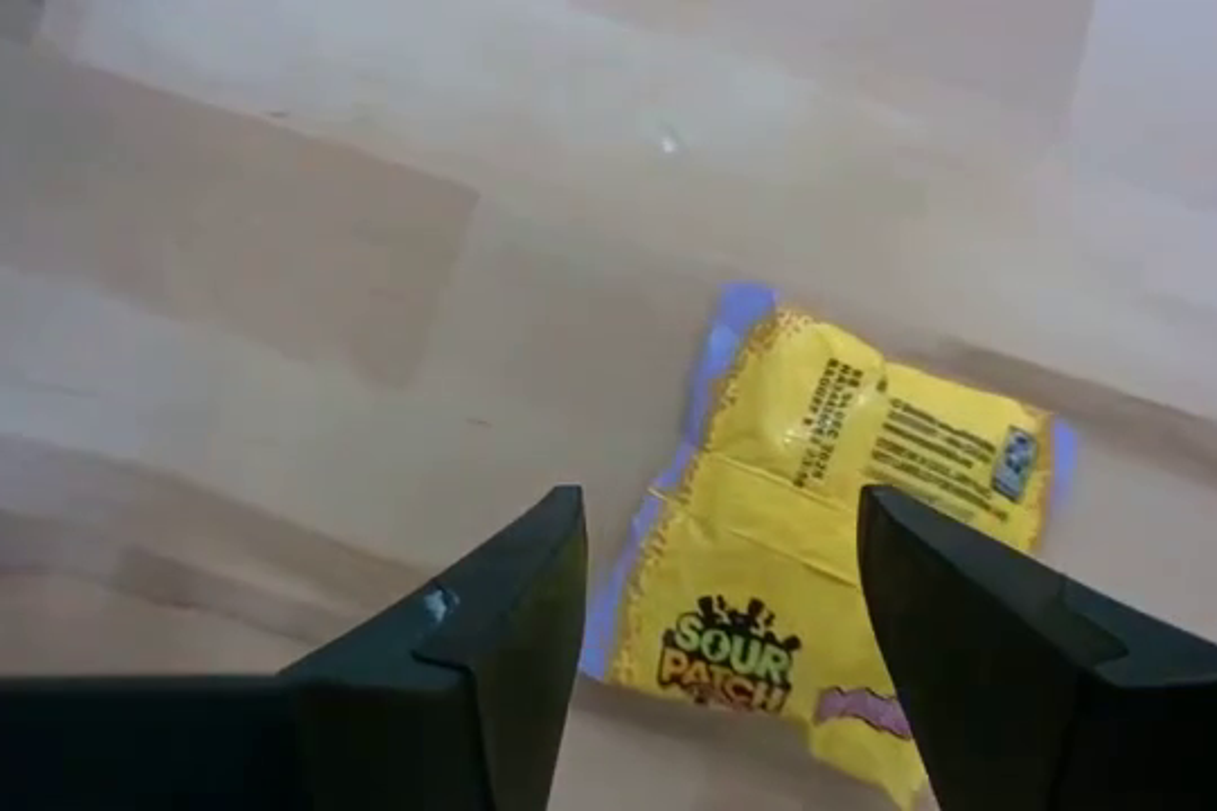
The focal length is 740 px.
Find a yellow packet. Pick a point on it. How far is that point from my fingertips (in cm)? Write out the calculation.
Where the fingertips would meet: pixel (742, 526), depth ≈ 10.9 cm
Yellow packet: pixel (729, 627), depth ≈ 13.0 cm
Ahead = object depth − fingertip depth = 13.0 − 10.9 = 2.1 cm
Right of the fingertips ≈ 0.0 cm
Down from the fingertips ≈ 2.1 cm
Straight-line distance = √(ahead² + right² + down²) = √(2.1² + 0.0² + 2.1²) = 3.0 cm
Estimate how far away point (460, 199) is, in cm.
15.2
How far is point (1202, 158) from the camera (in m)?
0.16
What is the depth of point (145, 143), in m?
0.15
